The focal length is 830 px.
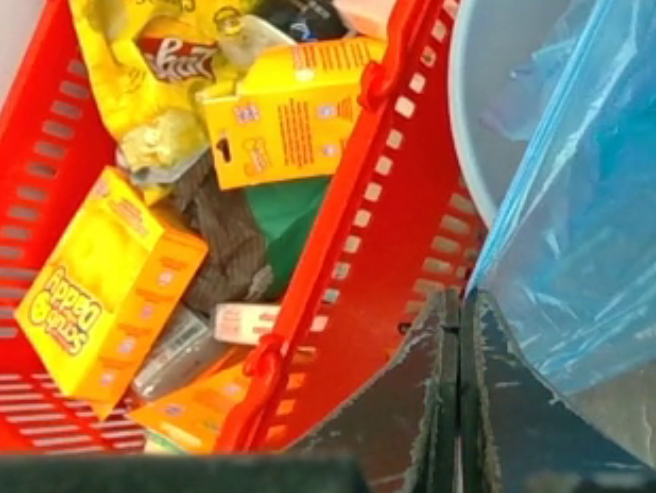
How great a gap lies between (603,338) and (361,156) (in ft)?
0.861

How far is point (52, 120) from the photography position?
63.3 cm

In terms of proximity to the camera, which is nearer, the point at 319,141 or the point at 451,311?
the point at 451,311

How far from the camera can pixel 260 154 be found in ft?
1.882

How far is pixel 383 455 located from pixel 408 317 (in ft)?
1.532

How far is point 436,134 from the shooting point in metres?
0.484

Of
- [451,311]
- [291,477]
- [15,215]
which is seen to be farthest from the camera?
[15,215]

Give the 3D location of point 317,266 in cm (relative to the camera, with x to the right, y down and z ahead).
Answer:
(-0.4, 1.0, 42.4)

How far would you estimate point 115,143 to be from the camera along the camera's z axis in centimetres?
67.1

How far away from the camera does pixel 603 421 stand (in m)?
0.551

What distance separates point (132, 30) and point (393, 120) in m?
0.265

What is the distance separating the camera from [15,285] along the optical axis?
26.09 inches

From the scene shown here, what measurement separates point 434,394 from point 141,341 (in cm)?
52.9

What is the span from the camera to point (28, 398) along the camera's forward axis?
2.067 ft

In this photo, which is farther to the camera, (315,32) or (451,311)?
(315,32)

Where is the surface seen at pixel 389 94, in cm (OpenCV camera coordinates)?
(3.1, -7.6, 41.3)

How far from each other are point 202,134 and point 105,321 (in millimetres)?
143

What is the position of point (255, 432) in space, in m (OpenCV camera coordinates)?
(-0.034, 0.093, 0.433)

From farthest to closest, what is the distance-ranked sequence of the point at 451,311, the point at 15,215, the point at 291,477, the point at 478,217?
the point at 15,215
the point at 478,217
the point at 451,311
the point at 291,477

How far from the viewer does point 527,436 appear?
0.271 feet

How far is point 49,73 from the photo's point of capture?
0.621m

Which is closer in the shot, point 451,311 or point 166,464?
point 166,464

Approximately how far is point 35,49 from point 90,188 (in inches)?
4.40
